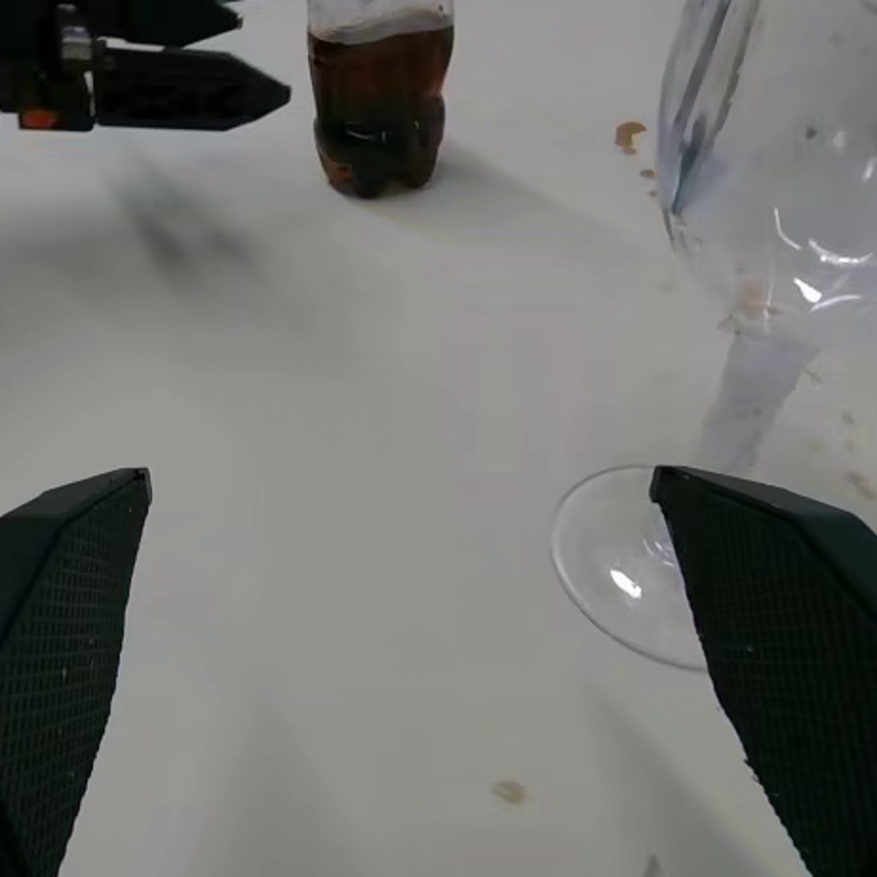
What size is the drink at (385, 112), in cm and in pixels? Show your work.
True size ≈ 6.8 cm
Endpoints: (380, 22), (390, 181)
Size in the image = √((390 − 380)² + (181 − 22)²) = 159 px
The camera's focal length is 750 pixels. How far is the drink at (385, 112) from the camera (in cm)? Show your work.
Depth = focal length × true size / size in the image = 750 × 6.8 / 159 = 32.1 cm
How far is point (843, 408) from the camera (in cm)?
23.3
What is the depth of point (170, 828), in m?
0.15
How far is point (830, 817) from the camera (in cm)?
6.9
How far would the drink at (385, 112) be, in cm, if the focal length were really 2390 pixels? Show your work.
Depth = focal length × true size / size in the image = 2390 × 6.8 / 159 = 102.2 cm
